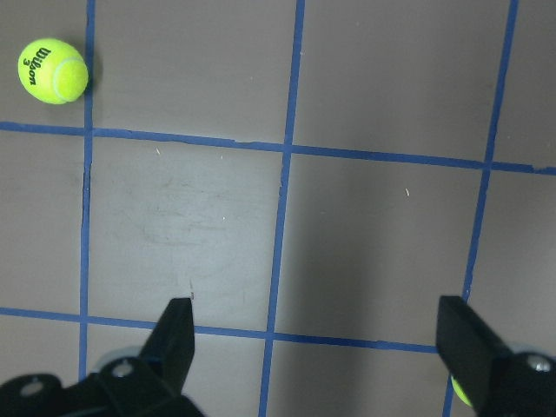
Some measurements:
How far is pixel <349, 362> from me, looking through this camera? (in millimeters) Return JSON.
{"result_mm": 524}
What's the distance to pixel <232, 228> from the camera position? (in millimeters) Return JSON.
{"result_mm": 501}
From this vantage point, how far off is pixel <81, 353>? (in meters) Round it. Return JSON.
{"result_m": 0.53}
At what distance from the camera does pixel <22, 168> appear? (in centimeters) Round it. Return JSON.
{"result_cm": 49}
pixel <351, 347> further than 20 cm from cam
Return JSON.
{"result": true}
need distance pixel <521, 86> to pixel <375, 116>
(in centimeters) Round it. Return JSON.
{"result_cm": 17}
